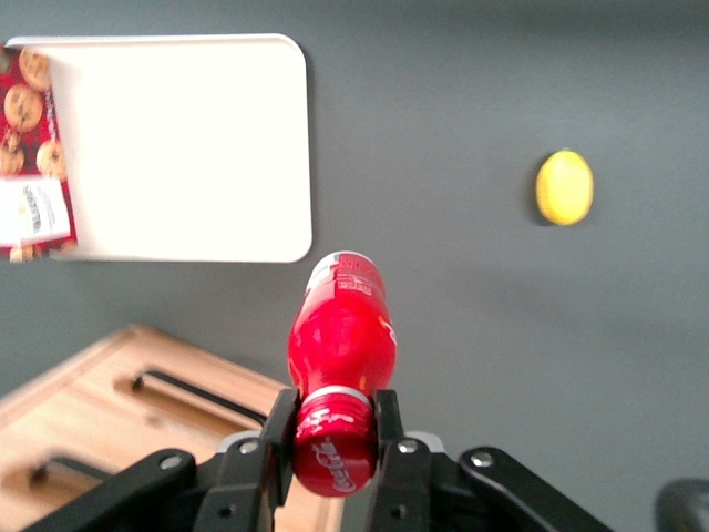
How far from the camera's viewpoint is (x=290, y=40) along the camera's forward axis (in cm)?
48.6

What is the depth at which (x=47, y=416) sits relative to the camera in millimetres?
408

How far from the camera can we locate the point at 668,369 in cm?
56.0

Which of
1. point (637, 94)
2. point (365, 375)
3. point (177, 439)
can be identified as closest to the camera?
point (365, 375)

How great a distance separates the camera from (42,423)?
398 mm

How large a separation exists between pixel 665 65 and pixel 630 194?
0.143 m

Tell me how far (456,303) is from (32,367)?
2.025ft

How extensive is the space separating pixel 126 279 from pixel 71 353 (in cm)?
15.0

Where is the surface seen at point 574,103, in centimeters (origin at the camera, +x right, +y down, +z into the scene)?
(24.7, -18.7, 48.7)

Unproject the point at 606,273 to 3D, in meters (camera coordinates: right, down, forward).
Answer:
(0.311, 0.008, 0.533)

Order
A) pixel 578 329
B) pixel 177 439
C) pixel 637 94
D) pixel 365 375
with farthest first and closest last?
pixel 578 329
pixel 637 94
pixel 177 439
pixel 365 375

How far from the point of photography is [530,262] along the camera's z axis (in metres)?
0.536

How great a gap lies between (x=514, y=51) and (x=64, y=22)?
0.525 m

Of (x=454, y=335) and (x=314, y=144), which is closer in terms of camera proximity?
(x=314, y=144)

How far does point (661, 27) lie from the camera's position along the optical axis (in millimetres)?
463

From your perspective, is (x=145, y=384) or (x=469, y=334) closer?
(x=145, y=384)

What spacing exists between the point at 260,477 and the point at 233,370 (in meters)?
0.516

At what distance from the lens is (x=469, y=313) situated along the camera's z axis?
0.557 meters

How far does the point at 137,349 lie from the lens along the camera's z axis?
1.794ft

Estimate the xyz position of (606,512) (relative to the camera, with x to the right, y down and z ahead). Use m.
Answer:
(0.363, 0.362, 0.621)

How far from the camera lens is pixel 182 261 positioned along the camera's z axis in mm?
563

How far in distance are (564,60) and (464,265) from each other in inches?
10.20

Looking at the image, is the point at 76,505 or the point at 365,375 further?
the point at 365,375
